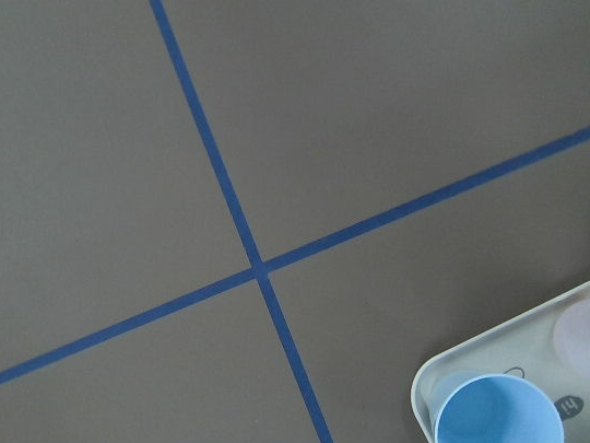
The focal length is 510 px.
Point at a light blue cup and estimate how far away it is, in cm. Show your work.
Pixel: (497, 426)
Endpoints: (434, 436), (563, 436)
Span in the image = 563 - 434 = 129 px
True span ~ 9.6 cm
Distance from the camera = focal length * true span / span in the image = 510 * 9.6 / 129 = 38.0 cm
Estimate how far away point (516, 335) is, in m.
0.397
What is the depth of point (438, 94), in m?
0.418
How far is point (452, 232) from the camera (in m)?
0.409
